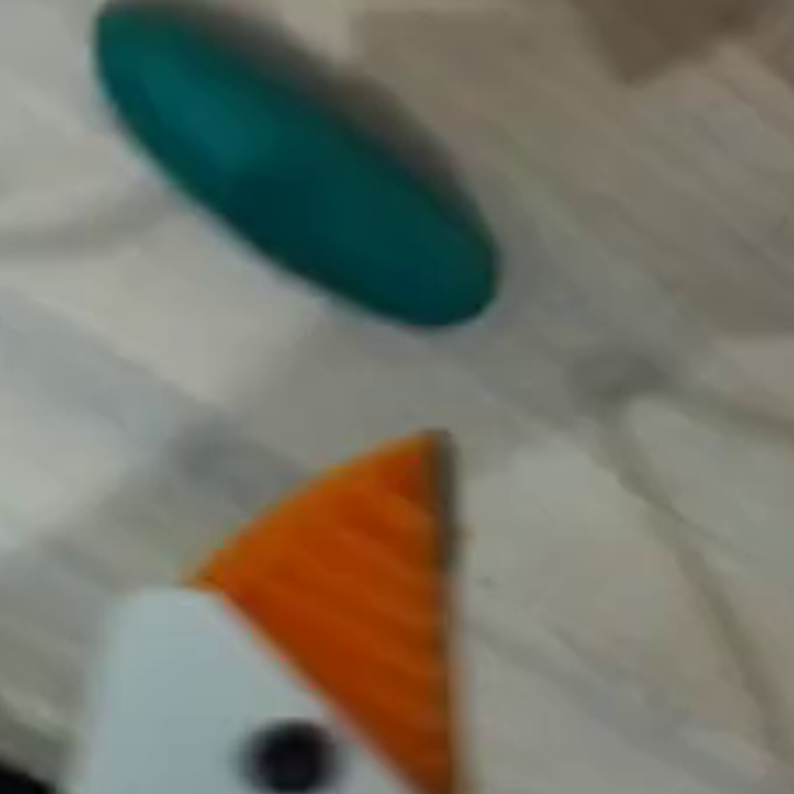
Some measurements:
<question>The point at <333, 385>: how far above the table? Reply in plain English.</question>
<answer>It's 0.000 meters up.</answer>
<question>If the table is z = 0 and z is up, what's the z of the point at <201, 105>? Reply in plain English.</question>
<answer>It's 0.031 meters up.</answer>
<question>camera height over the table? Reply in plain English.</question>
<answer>It's 0.241 meters up.</answer>
